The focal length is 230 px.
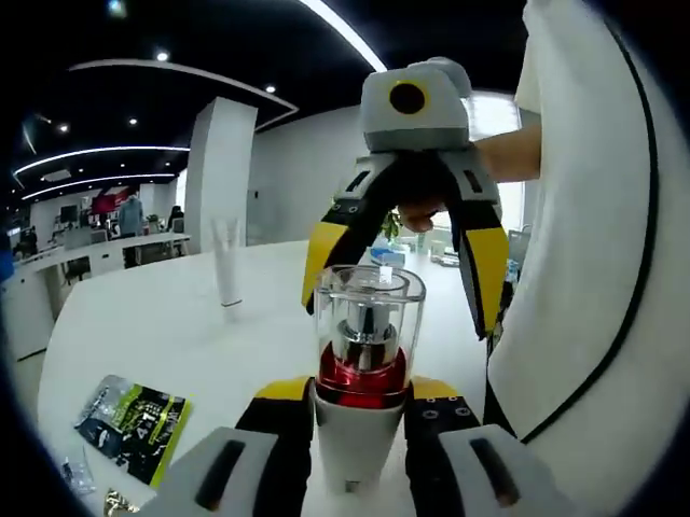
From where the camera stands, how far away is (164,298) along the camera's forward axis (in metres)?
0.388

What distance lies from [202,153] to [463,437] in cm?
307.1

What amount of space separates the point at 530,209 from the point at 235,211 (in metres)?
3.474

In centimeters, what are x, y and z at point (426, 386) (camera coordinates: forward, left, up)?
(9.1, -3.3, -5.2)

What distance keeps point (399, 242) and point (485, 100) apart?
2173mm

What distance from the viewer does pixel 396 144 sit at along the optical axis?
0.150m

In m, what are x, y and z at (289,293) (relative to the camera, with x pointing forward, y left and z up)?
(0.515, 0.152, -0.049)

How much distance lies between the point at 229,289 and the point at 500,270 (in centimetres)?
37.9

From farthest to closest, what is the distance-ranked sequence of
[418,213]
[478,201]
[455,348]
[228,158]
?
1. [228,158]
2. [455,348]
3. [418,213]
4. [478,201]

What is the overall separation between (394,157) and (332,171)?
9.539ft

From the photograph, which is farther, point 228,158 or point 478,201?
point 228,158

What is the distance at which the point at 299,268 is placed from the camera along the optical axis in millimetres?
750

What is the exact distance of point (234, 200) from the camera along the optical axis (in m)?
2.501

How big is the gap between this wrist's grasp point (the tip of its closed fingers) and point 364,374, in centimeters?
4.4

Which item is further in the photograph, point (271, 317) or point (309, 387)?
point (271, 317)

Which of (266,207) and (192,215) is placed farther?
(266,207)

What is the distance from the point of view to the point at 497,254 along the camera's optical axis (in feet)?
0.292

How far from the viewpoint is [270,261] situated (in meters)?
0.850

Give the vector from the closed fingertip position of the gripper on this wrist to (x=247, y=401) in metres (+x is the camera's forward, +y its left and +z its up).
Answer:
(0.064, 0.108, -0.082)

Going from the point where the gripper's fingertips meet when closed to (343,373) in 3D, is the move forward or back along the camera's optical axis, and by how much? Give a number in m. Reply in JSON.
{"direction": "back", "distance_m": 0.040}

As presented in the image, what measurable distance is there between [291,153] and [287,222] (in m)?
1.072

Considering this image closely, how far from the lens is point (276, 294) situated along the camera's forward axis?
19.82 inches

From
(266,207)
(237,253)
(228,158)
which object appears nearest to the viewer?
(237,253)

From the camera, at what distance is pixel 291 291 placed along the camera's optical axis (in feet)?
1.733

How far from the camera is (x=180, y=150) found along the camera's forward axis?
3.165 m

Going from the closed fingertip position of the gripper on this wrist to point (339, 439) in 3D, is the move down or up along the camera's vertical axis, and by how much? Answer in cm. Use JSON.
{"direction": "down", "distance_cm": 2.5}

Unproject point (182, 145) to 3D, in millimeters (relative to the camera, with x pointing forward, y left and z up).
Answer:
(3103, 3516, 2585)
